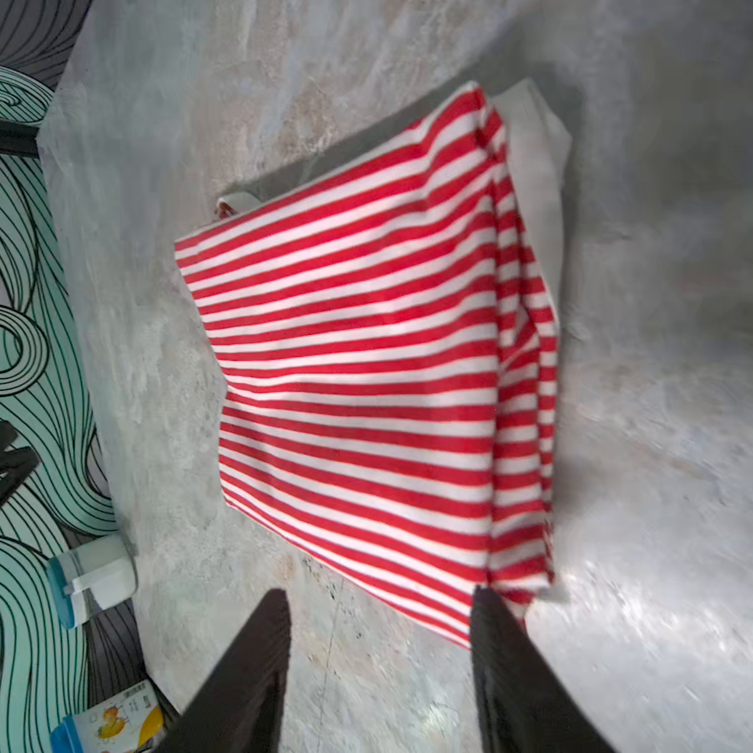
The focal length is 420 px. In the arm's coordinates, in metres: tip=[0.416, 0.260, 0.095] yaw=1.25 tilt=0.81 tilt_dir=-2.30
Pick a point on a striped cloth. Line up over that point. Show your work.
Striped cloth: at (371, 299)
Going straight down, the gripper lands at: (490, 519)
Gap right in the image ≈ -0.064 m
Gap up in the image ≈ 0.062 m
Image right, in the arm's axes = (cos(yaw), sin(yaw)) = (cos(1.25), sin(1.25)) = (0.315, 0.949)
Image up, in the arm's axes = (-sin(yaw), cos(yaw)) = (-0.949, 0.315)
Move = gap right · image right + gap up · image up = -0.064 · (0.315, 0.949) + 0.062 · (-0.949, 0.315) = (-0.079, -0.041) m
Target = tip + move = (0.416, 0.260) + (-0.079, -0.041) = (0.337, 0.219) m
Distance to move = √((-0.079)² + (-0.041)²) = 0.089 m
Lined up before the move (within 0.02 m)? 0.089 ≥ 0.02, so no
